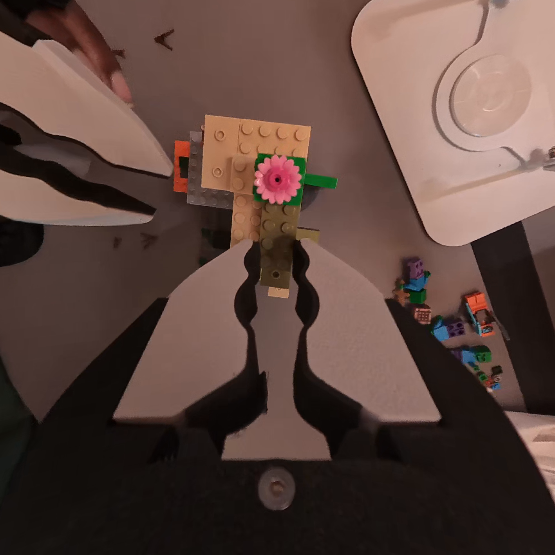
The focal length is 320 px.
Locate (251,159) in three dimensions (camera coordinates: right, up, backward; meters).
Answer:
(-0.011, 0.052, -0.136)

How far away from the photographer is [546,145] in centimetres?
26.9

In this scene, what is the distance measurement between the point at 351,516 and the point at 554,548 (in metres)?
0.03

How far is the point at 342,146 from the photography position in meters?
0.29

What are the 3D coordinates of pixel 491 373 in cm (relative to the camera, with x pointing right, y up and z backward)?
(23.0, -10.2, -34.4)

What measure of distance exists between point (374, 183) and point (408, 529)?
291mm

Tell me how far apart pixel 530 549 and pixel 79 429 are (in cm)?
7.7

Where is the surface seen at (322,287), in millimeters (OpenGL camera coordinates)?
(14, -3, -100)

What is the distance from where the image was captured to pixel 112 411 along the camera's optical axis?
6.5cm

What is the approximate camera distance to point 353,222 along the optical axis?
1.019ft

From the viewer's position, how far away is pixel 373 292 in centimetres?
9.8

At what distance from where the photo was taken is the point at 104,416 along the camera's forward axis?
64 millimetres

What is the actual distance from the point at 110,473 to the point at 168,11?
351 millimetres

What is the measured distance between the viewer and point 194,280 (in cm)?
10.3

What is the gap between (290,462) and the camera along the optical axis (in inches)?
2.12

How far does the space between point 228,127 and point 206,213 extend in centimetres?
18.3

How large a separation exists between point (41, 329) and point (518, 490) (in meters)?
0.46

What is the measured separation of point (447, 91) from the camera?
263 mm
